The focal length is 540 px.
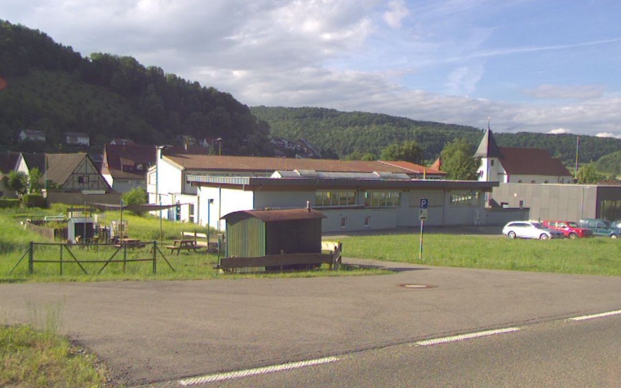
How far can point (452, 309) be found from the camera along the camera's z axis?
8.24m

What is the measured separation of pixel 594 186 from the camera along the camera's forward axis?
74.3 metres

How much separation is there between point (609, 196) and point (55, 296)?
79847 mm

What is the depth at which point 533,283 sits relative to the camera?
12.1 metres

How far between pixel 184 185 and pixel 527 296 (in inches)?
2247

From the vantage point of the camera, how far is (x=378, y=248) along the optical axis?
97.5 ft

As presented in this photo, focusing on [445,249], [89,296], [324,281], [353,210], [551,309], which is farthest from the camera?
[353,210]

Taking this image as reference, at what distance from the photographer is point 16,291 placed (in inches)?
391

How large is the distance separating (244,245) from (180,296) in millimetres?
8138

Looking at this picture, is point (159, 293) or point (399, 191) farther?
point (399, 191)

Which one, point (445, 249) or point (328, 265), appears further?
point (445, 249)

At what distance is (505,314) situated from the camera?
7897 mm

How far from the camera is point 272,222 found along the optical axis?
17.5m

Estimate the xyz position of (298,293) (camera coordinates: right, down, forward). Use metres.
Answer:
(-0.23, 1.75, 9.96)

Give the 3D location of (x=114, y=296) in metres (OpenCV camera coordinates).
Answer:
(-3.47, 1.74, 9.23)

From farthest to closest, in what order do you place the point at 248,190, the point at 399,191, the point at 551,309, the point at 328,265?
1. the point at 399,191
2. the point at 248,190
3. the point at 328,265
4. the point at 551,309

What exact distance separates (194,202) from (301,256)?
142 ft

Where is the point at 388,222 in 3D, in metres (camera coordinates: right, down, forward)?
(7.64, 2.71, 56.41)

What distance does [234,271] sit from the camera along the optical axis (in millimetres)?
14505

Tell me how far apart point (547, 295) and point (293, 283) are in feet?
15.5

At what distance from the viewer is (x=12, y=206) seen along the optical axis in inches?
2476

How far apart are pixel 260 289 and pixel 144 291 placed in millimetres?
2229

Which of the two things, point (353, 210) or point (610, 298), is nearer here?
point (610, 298)
